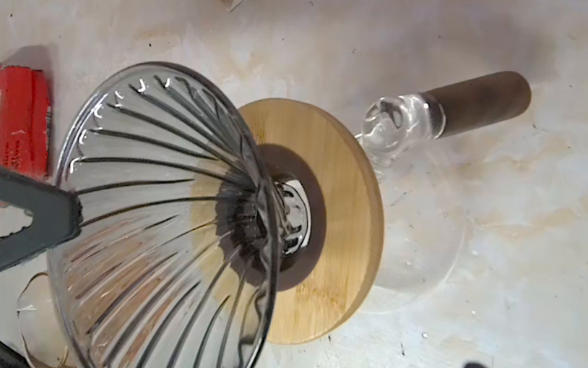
* **depth of the dripper at 170,246:** 7.9 inches
* **the spot at pixel 559,257 depth (from camera):** 10.6 inches
* **the spot at pixel 565,257 depth estimate:** 10.6 inches
* **the spot at pixel 417,222 farther than the spot at pixel 114,121 by:** 5.1 inches
* **distance from camera to the spot at pixel 492,170:** 11.2 inches
* **depth at the spot at pixel 107,347:** 7.1 inches
